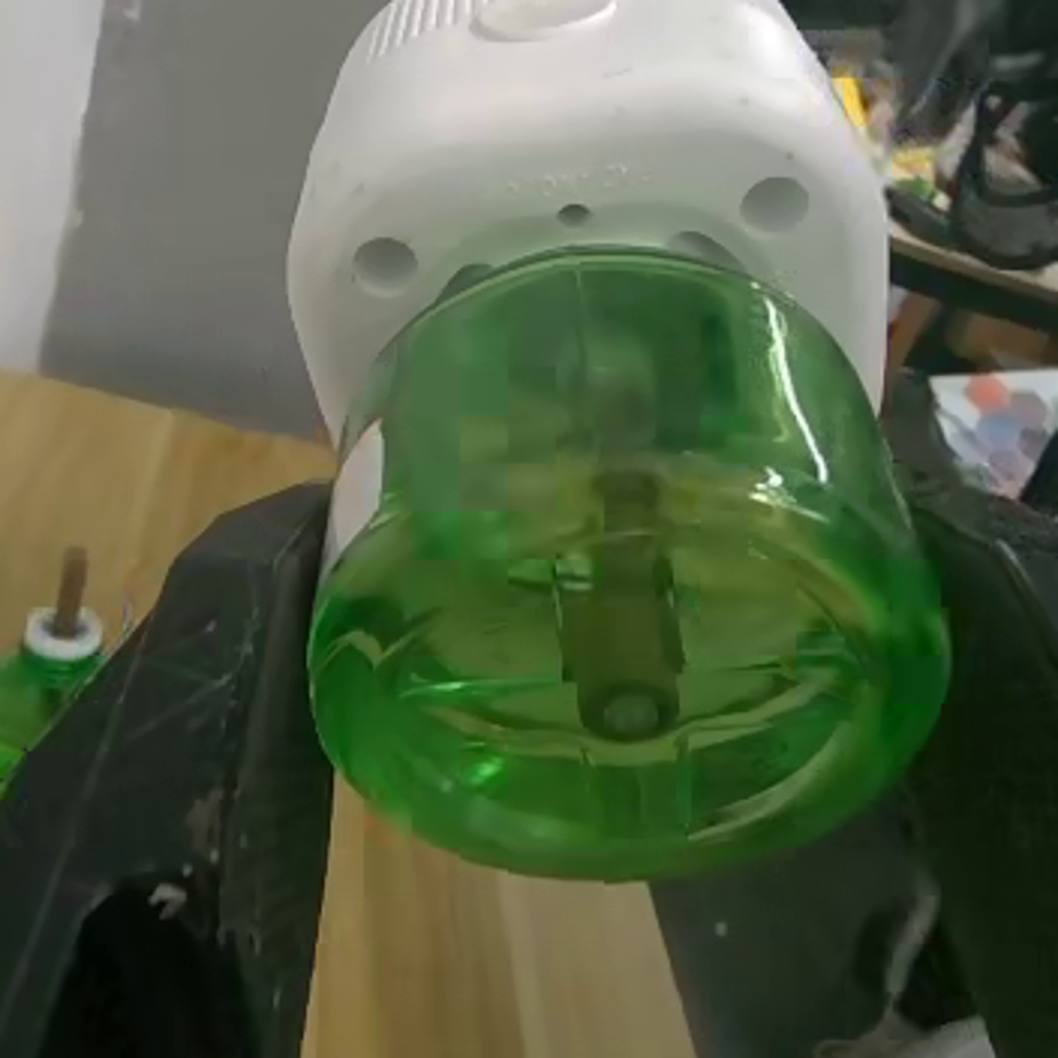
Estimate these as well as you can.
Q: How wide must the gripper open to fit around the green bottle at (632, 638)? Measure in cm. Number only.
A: 3.7
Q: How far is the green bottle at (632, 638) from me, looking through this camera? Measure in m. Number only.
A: 0.075
